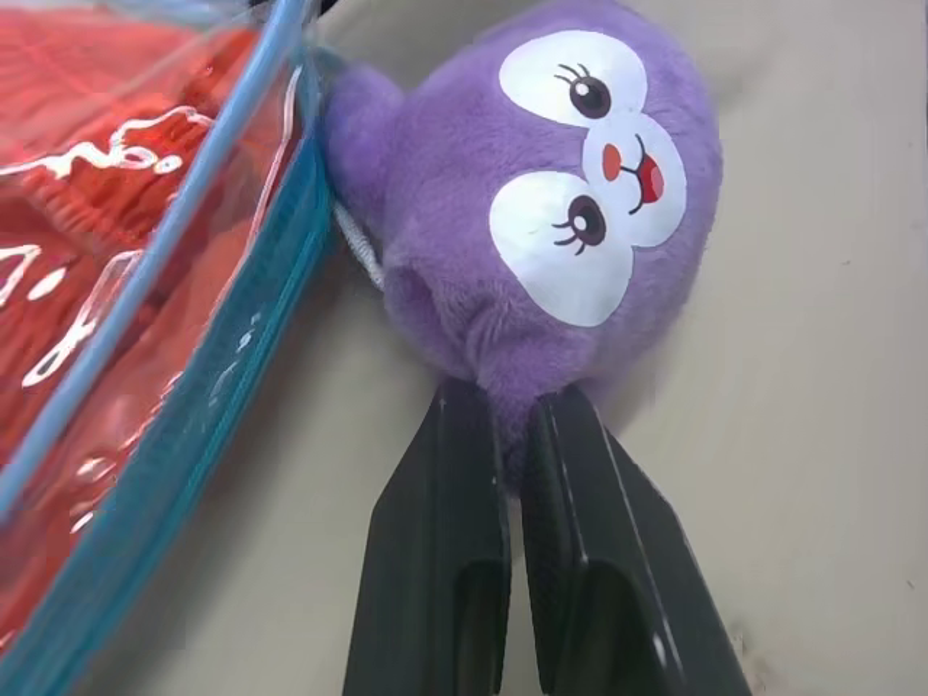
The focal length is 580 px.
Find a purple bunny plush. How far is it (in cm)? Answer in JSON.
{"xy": [532, 195], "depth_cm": 9.8}
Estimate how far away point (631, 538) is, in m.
0.06
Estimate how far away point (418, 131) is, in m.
0.11
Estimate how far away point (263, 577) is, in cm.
14.2
